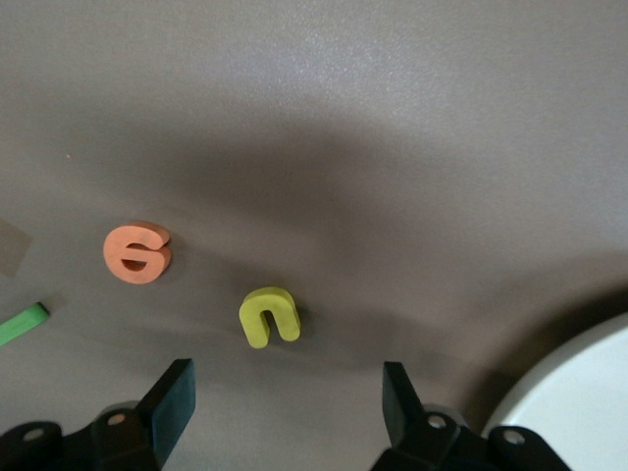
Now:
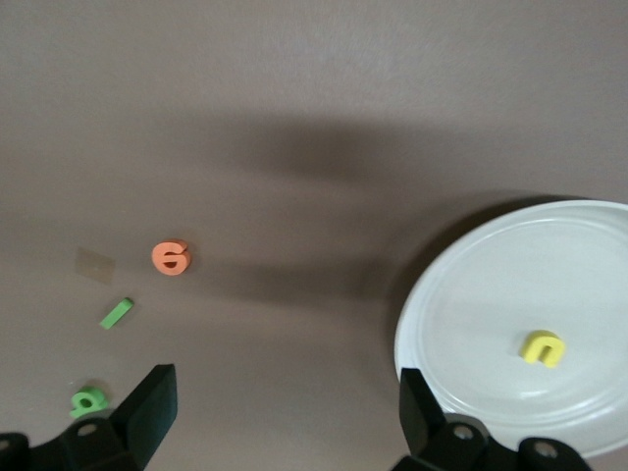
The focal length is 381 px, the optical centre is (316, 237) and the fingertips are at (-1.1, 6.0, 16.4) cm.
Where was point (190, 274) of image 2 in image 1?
[164, 286]
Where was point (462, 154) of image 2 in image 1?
out of view
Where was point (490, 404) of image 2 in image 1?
out of view
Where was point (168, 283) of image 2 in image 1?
[121, 293]
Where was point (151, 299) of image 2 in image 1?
[82, 315]
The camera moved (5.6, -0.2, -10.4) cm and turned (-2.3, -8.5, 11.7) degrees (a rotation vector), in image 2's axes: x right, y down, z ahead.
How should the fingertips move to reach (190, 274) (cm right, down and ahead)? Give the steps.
Match in image 1: (164, 286)
Lens distortion: small
Corrected for the turn = (164, 286) rotated by (2.3, 8.5, -11.7) degrees = (237, 292)
Disparity in x = 237 - 190 = 47 px
Pixels from centre = 237 - 316 = -79 px
Depth = (focal length * move right - pixels from centre * move ahead) / disparity = (381 * 5.6 - (-79) * (-10.4)) / 47 = (2133.6 - 821.6) / 47 = 1312 / 47 = 27.9 cm
Right of the camera = (x - centre x) * depth / focal length = (190 - 316) * 27.9 / 381 = -9.2 cm
Down from the camera = (y - centre y) * depth / focal length = (274 - 237) * 27.9 / 381 = 2.7 cm
From the fingertips = (right, down, depth) - fingertips = (-9.2, 2.7, 27.9) - (-1.1, 6.0, 16.4) = (-8.1, -3.3, 11.5) cm
Would closing now pinch that exact spot? no
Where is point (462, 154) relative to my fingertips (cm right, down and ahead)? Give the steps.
Match in image 1: out of view, so can't triangulate
Depth by eye: about 23.4 cm
Right of the camera = (x - centre x) * depth / focal length = (462 - 316) * 23.4 / 381 = 9.0 cm
Down from the camera = (y - centre y) * depth / focal length = (154 - 237) * 23.4 / 381 = -5.1 cm
From the fingertips = (right, down, depth) - fingertips = (9.0, -5.1, 23.4) - (-1.1, 6.0, 16.4) = (10.1, -11.1, 7.0) cm
Would closing now pinch that exact spot? no
